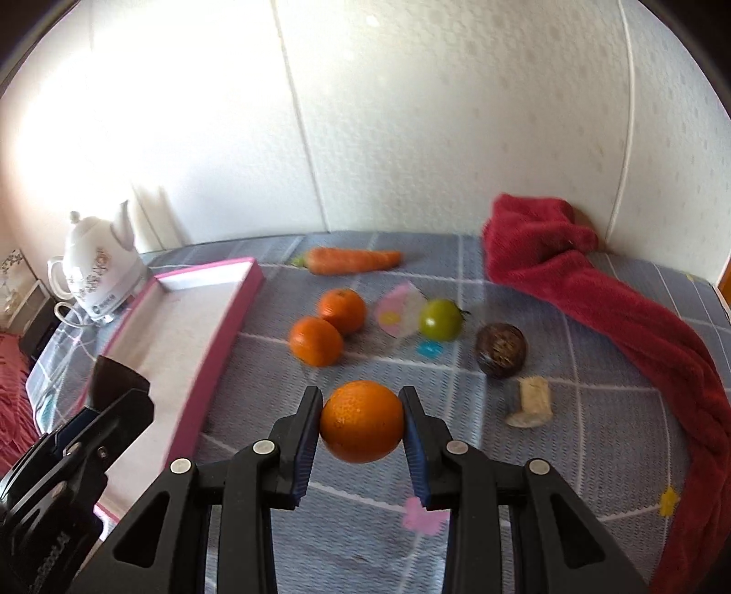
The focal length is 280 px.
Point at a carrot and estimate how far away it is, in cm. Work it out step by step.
Location: (320, 261)
Opposite edges: (295, 261), (400, 261)
Span in pixels = 400 − 295 = 105 px
Real span ≈ 11.2 cm
Depth = focal length × real span ÷ span in pixels = 280 × 11.2 ÷ 105 = 29.9 cm
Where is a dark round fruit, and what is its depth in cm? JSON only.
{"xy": [501, 347], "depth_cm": 17.9}
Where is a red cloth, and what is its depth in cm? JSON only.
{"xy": [534, 244], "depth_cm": 20.5}
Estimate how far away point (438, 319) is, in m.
0.203
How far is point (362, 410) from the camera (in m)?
0.097
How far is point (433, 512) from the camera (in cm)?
13.3
